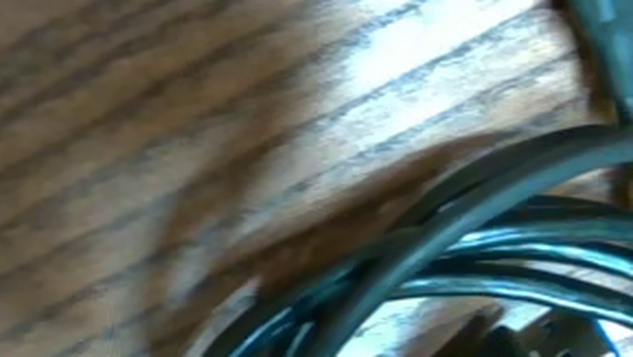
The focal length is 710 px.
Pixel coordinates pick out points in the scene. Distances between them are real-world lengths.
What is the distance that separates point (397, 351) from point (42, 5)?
76 mm

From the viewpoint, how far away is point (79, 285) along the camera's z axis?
0.108 meters

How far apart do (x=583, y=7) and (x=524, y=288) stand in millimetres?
40

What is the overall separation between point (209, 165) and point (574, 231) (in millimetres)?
54

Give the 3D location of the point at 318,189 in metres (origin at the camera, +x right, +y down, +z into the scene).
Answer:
(0.000, 0.002, 0.109)

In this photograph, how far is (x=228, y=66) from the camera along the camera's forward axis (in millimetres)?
102

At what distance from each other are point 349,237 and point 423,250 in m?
0.020

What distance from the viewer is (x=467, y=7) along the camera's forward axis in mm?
104

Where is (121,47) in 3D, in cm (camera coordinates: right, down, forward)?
(-2.6, -1.7, 9.9)

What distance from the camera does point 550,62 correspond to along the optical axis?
0.108 metres

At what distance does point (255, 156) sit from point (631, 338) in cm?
7.6

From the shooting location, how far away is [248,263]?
0.363ft

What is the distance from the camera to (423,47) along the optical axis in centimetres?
10.5

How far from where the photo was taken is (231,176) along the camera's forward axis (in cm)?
10.6

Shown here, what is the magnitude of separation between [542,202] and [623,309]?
0.020 m

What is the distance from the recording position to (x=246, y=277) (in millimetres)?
111

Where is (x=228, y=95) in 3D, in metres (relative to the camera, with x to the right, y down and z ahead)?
(-0.012, -0.011, 0.103)

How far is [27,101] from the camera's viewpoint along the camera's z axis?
0.099 m
